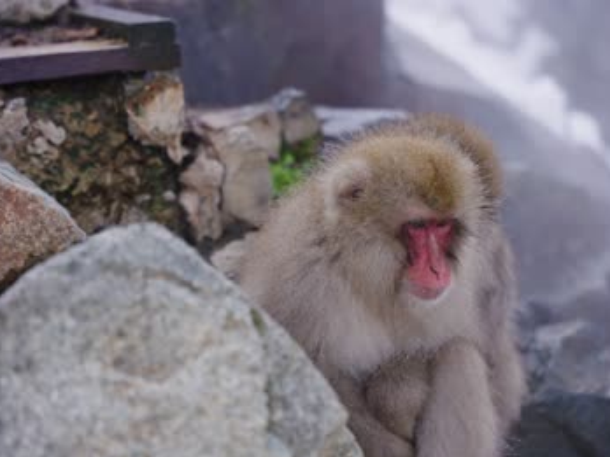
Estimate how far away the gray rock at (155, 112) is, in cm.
312.9
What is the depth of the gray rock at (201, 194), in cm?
350.2
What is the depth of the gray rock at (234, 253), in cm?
345.1
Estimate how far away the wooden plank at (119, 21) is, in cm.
303.3
